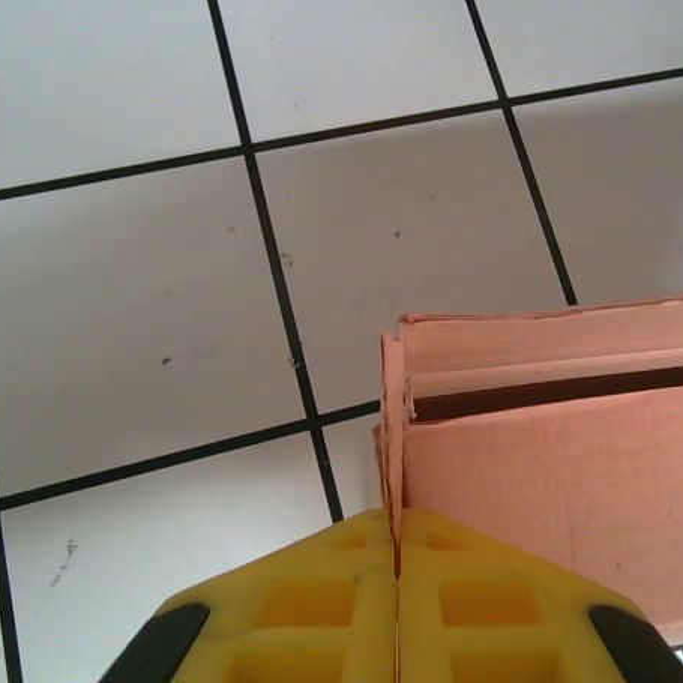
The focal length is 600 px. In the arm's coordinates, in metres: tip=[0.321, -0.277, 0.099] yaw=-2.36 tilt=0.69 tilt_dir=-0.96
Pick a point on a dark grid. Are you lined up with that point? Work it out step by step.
Dark grid: pixel (315, 421)
Spot straight below the gripper: (349, 498)
Error right in the image: about -0.011 m
Error up in the image: about 0.025 m
Image right, in the arm's axes = (cos(yaw), sin(yaw)) = (cos(-2.36), sin(-2.36)) = (-0.710, -0.704)
Image up, in the arm's axes = (-sin(yaw), cos(yaw)) = (0.704, -0.710)
Move = error right * image right + error up * image up = -0.011 * (-0.710, -0.704) + 0.025 * (0.704, -0.710) = (0.025, -0.010) m
Goal = tip + move = (0.321, -0.277) + (0.025, -0.010) = (0.346, -0.287) m
Length of the move = sqrt(0.025^2 + (-0.010)^2) = 0.027 m
Lined up (within 0.02 m)? 0.027 >= 0.02, so no
